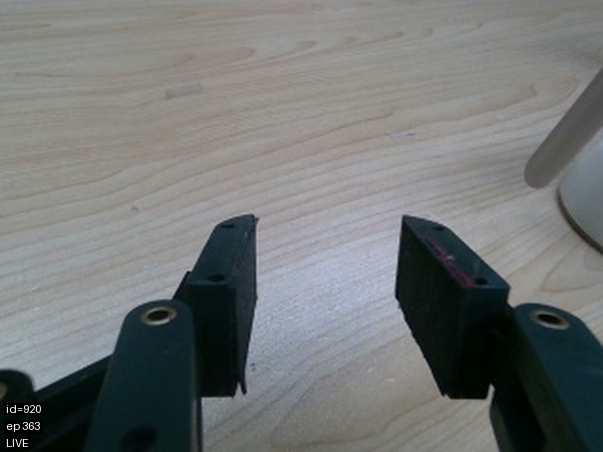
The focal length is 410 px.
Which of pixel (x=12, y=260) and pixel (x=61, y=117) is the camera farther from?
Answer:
pixel (x=61, y=117)
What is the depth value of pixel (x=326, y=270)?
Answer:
approx. 0.163 m
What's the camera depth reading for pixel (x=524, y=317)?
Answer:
approx. 0.068 m
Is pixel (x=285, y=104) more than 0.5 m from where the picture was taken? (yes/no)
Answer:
no
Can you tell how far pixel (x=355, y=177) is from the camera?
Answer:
approx. 0.203 m
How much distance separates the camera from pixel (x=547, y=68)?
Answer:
approx. 0.331 m
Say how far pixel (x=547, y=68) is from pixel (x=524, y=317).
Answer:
approx. 0.338 m
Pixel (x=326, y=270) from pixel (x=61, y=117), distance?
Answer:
approx. 0.152 m
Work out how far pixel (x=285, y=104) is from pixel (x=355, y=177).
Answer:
approx. 0.068 m
